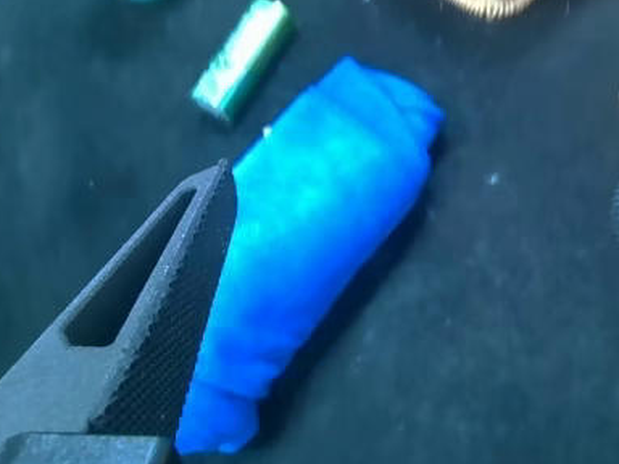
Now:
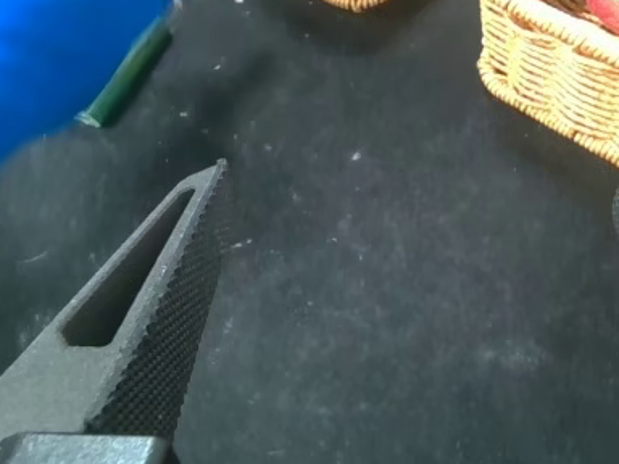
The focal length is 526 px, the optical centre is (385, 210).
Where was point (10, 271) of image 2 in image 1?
hidden
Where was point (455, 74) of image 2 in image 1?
[595, 99]
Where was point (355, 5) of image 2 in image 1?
[490, 13]
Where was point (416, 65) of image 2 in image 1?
[555, 85]
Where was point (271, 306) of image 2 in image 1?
[410, 322]
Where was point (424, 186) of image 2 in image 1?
[563, 216]
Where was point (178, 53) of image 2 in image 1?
[305, 49]
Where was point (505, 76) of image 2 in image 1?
out of view
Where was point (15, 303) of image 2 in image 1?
hidden
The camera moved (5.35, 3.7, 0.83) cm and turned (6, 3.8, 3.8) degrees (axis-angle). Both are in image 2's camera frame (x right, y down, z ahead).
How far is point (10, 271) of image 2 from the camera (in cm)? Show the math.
In image 1: hidden, so can't triangulate
Estimated depth ≈ 28.7 cm
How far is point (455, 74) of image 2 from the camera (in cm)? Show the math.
In image 1: (595, 99)
Lens distortion: small
Without the rotation = (595, 99) rotated by (-6, -3.8, -3.8) degrees = (547, 145)
Shift in x = 547 - 455 = 92 px
Pixels from centre = 547 - 385 = 162 px
Depth = (focal length * move right - pixels from centre * move ahead) / shift = (526 * 5.35 - 162 * 0.83) / 92 = (2814.1 - 134.46) / 92 = 2679.64 / 92 = 29.1 cm
